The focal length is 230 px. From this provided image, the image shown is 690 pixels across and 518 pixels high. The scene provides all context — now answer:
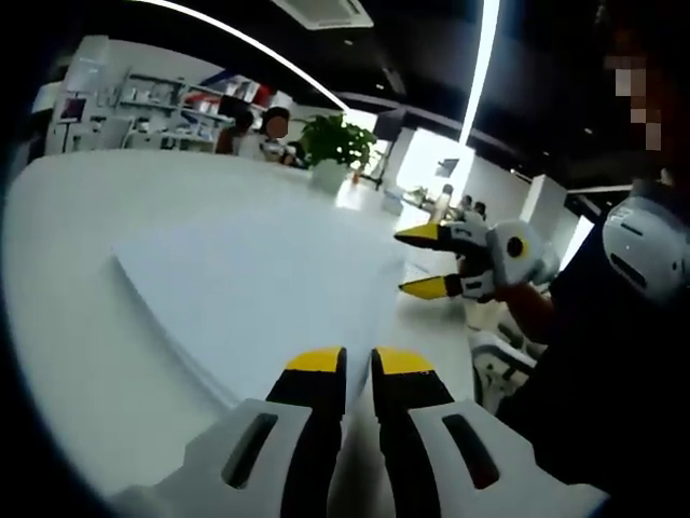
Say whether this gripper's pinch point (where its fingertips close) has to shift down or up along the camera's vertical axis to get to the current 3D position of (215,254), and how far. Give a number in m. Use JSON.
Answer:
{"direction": "up", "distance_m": 0.049}

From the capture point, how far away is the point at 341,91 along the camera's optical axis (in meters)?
4.72

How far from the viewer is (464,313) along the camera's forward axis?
0.944ft

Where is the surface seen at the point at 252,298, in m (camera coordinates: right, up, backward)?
(-0.081, -0.036, -0.163)

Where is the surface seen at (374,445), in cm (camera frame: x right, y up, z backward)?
(1.0, -10.3, -8.9)

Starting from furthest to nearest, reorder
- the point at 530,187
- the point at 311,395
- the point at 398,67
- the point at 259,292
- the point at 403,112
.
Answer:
1. the point at 530,187
2. the point at 398,67
3. the point at 403,112
4. the point at 259,292
5. the point at 311,395

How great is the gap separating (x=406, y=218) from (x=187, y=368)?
97.7 centimetres

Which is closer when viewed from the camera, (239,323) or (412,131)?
(239,323)

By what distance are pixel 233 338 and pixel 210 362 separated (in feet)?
0.08

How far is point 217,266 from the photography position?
0.18m

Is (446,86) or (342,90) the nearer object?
(446,86)

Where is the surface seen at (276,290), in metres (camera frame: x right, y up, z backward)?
(-0.068, -0.033, -0.185)

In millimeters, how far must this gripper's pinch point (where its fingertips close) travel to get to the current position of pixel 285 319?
59

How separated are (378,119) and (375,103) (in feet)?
10.60

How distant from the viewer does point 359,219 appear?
1.930 ft

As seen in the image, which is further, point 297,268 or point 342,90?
point 342,90

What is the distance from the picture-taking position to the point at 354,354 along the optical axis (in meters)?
0.15

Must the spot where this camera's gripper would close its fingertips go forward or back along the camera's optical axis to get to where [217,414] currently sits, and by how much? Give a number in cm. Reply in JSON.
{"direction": "back", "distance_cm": 5.3}

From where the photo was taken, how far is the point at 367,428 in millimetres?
99

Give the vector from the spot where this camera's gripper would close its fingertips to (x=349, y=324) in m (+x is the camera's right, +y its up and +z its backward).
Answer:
(-0.003, -0.010, -0.060)

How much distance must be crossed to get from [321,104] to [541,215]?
20.358 ft

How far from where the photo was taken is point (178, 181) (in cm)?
35.3

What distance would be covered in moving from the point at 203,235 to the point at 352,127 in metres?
0.75

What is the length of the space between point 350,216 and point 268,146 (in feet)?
4.43

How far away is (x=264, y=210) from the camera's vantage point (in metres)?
0.37

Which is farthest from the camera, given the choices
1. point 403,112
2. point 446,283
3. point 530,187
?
point 530,187

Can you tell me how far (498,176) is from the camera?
4785 mm
